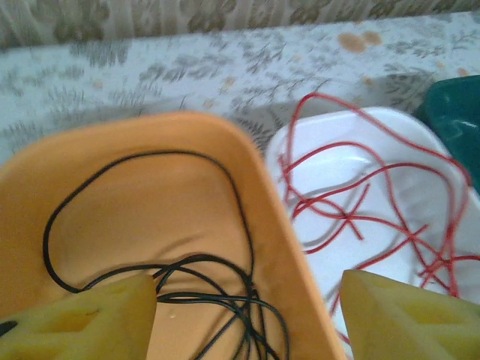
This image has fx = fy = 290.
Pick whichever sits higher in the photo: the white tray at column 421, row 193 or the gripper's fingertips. the white tray at column 421, row 193
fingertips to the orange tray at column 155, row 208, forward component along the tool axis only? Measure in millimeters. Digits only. 131
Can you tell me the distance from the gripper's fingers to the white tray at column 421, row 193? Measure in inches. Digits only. 9.2
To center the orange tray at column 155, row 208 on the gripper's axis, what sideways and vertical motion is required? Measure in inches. left 2.8, then down 2.0
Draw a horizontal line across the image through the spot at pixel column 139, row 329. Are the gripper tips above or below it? above
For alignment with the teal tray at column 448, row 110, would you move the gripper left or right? right
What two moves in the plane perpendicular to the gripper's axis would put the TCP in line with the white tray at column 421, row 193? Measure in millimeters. right 159, then down 53
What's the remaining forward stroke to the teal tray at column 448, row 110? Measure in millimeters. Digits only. 270
